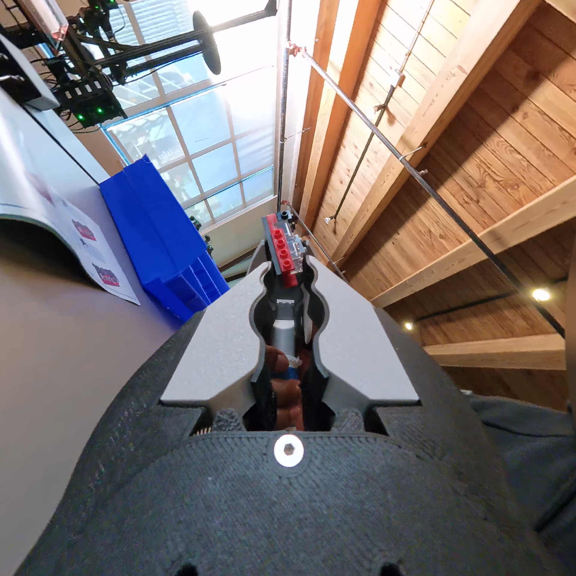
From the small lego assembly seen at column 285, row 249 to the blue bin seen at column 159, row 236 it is 29.7cm.
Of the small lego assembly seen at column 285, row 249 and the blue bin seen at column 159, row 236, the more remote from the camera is the blue bin.
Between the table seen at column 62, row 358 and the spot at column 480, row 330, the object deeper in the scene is the spot at column 480, row 330.
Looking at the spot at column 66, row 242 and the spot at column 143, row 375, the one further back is the spot at column 66, row 242.
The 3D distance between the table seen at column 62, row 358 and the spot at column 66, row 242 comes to 7.9cm.
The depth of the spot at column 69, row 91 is 105.8cm.
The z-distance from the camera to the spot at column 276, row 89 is 308.6cm.
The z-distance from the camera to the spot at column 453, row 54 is 172.7cm.
